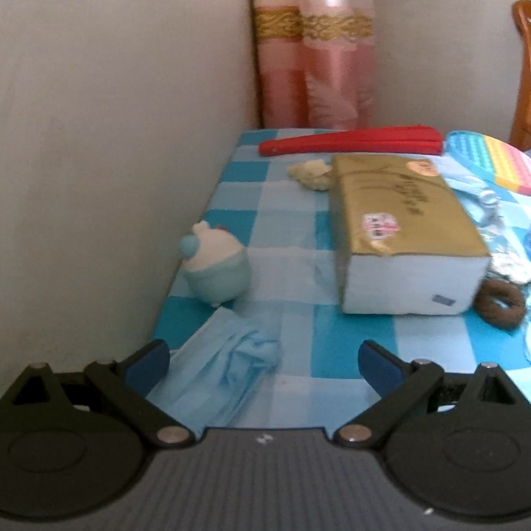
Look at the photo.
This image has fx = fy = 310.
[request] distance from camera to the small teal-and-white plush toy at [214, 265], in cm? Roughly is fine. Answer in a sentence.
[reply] In this image, the depth of the small teal-and-white plush toy at [214, 265] is roughly 19 centimeters.
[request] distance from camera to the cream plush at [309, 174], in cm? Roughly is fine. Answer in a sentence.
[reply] In this image, the depth of the cream plush at [309, 174] is roughly 31 centimeters.
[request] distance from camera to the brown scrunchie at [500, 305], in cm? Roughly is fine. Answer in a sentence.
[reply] In this image, the depth of the brown scrunchie at [500, 305] is roughly 19 centimeters.
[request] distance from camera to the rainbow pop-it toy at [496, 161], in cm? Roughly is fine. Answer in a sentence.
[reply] In this image, the depth of the rainbow pop-it toy at [496, 161] is roughly 36 centimeters.
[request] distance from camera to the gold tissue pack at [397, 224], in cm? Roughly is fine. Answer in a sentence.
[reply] In this image, the depth of the gold tissue pack at [397, 224] is roughly 17 centimeters.
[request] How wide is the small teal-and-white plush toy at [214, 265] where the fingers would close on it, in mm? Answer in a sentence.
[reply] Width-wise, the small teal-and-white plush toy at [214, 265] comes in at 45 millimeters.
